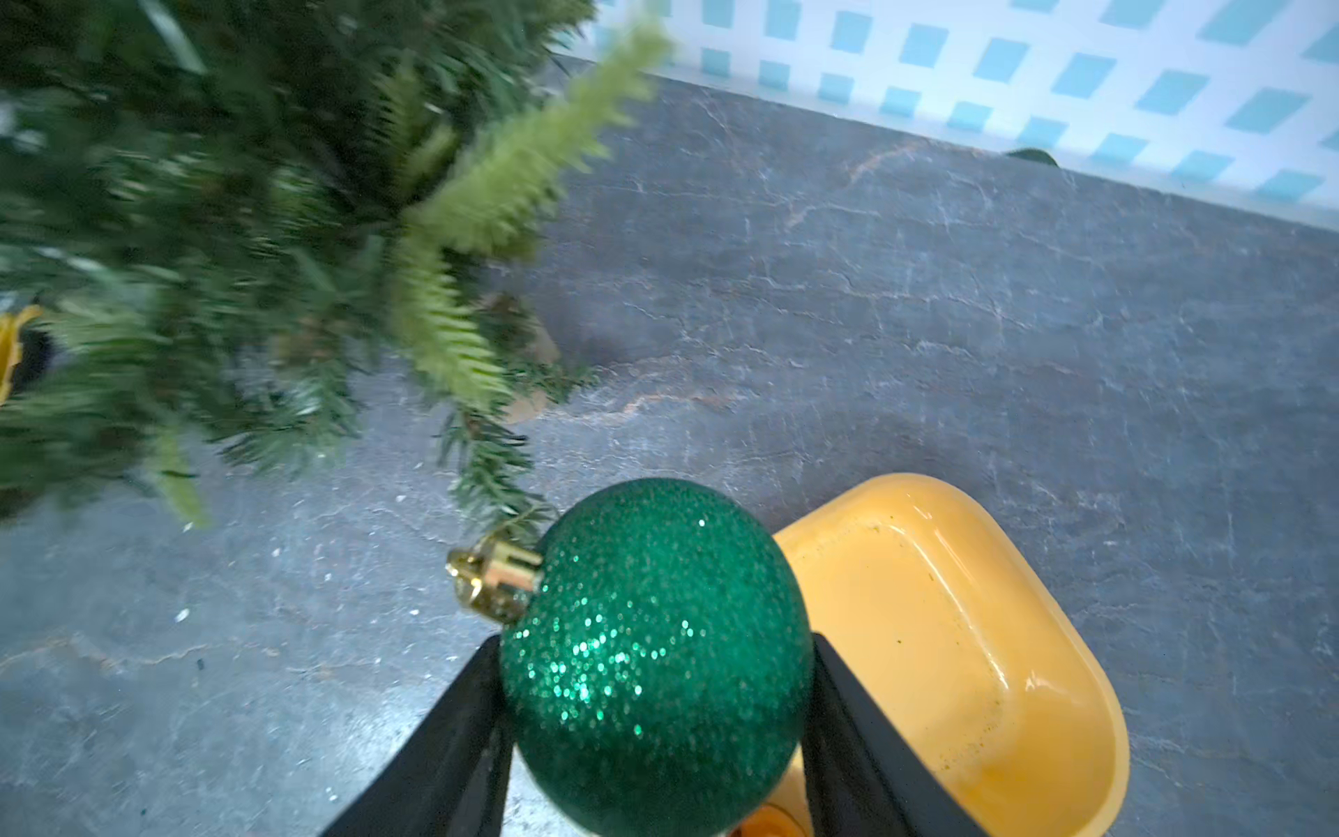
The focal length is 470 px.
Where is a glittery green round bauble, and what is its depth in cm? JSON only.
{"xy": [657, 649], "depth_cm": 6.9}
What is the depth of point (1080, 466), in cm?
31.6
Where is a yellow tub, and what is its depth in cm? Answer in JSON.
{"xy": [927, 600], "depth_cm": 30.0}
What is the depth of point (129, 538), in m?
0.356
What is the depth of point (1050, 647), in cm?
24.8
